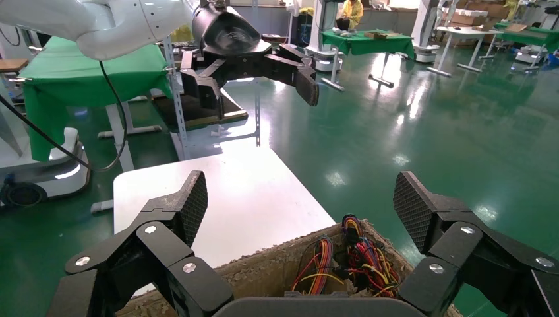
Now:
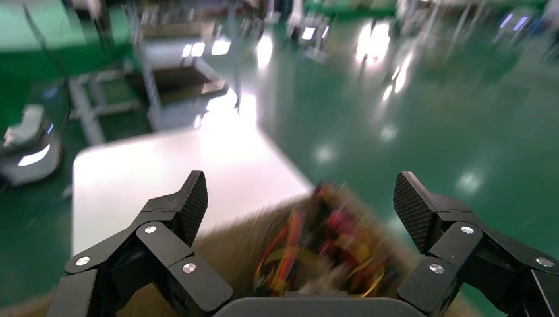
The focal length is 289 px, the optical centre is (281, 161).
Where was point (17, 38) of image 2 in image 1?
[67, 69]
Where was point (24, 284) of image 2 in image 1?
[52, 294]
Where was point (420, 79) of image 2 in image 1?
[434, 108]
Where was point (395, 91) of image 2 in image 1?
[409, 119]
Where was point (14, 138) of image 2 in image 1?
[53, 155]
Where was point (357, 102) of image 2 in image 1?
[371, 129]
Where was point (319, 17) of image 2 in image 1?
[334, 48]
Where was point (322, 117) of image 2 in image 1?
[337, 143]
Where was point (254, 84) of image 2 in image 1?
[272, 112]
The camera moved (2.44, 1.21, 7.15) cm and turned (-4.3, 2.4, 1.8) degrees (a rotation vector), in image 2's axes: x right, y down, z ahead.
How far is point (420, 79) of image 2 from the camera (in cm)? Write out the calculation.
Same point in image 1: (434, 108)
Lens distortion: small
Without the rotation = (434, 108) rotated by (4.3, -2.4, -1.8) degrees = (419, 82)
Parallax in y = 82 - 79 = 3 px, too small to triangulate
Estimated depth ≈ 333.6 cm
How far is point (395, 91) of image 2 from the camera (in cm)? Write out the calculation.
Same point in image 1: (409, 119)
Lens distortion: small
Without the rotation = (409, 119) rotated by (4.3, -2.4, -1.8) degrees = (395, 94)
Parallax in y = 94 - 91 = 3 px, too small to triangulate
Estimated depth ≈ 305.3 cm
